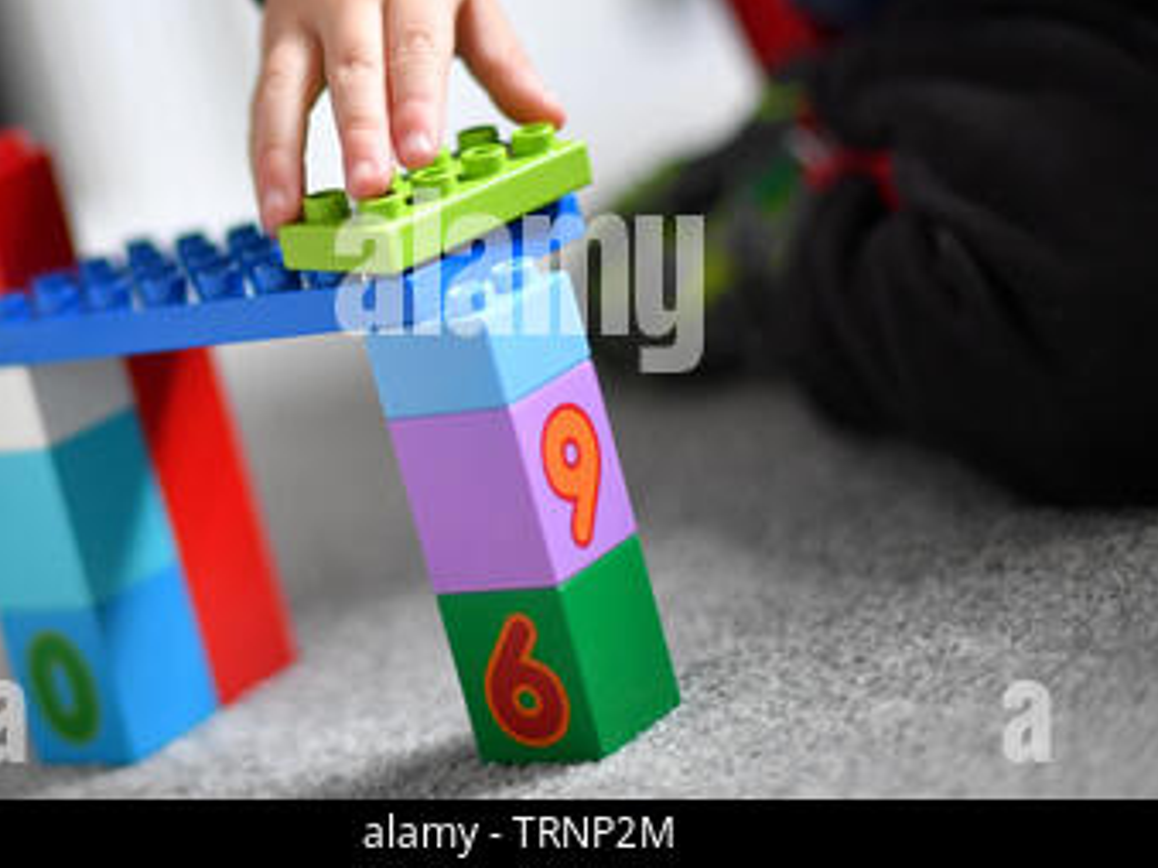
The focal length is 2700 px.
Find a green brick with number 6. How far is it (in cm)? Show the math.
Location: (561, 664)
Endpoints: (466, 695), (660, 630)
Apparent size = sqrt((660 - 466)^2 + (695 - 630)^2) = 205 px
Physical size ≈ 4.0 cm
Distance = focal length * physical size / apparent size = 2700 * 4.0 / 205 = 52.7 cm
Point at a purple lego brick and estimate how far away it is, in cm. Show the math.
Location: (514, 490)
Endpoints: (418, 527), (613, 449)
Apparent size = sqrt((613 - 418)^2 + (527 - 449)^2) = 210 px
Physical size ≈ 4.0 cm
Distance = focal length * physical size / apparent size = 2700 * 4.0 / 210 = 51.4 cm
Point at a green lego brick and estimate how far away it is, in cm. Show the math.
Location: (435, 203)
Endpoints: (285, 258), (585, 148)
Apparent size = sqrt((585 - 285)^2 + (258 - 148)^2) = 320 px
Physical size ≈ 6.2 cm
Distance = focal length * physical size / apparent size = 2700 * 6.2 / 320 = 52.3 cm
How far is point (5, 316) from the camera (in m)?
0.58
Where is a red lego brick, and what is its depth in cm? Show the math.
Location: (213, 517)
Endpoints: (169, 353), (257, 681)
Apparent size = sqrt((257 - 169)^2 + (681 - 353)^2) = 340 px
Physical size ≈ 7.7 cm
Distance = focal length * physical size / apparent size = 2700 * 7.7 / 340 = 61.1 cm
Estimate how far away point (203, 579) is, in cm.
60.7
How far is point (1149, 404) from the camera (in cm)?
58.7
